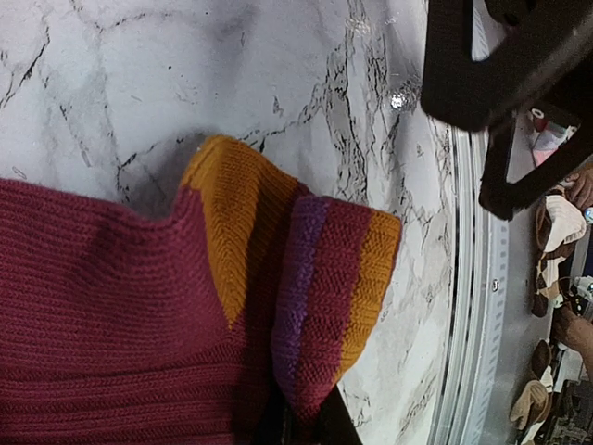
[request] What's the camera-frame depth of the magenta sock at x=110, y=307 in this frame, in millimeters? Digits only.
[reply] 57
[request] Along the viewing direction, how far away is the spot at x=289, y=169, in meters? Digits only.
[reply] 0.10
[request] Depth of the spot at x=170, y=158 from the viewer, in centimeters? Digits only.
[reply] 8
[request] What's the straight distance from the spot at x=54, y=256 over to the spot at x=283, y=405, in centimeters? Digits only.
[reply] 7
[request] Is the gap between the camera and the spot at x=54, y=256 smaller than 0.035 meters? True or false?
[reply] False.
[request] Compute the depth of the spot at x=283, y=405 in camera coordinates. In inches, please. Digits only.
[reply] 3
